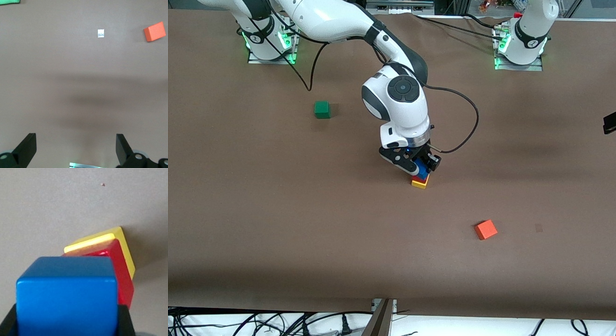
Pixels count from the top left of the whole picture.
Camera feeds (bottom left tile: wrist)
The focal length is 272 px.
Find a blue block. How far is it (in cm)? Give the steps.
Position in the image: (67, 315)
Endpoints: (17, 315), (117, 315)
Size in pixels = 117 - 17 = 100 px
Real size ≈ 4.8 cm
Distance = focal length × real size / size in pixels = 272 × 4.8 / 100 = 13.1 cm
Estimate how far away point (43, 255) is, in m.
0.308
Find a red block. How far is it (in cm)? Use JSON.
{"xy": [124, 276], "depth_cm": 21.3}
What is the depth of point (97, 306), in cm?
12.8
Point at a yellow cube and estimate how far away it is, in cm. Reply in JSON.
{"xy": [110, 240], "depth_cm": 23.2}
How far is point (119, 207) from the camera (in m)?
0.281
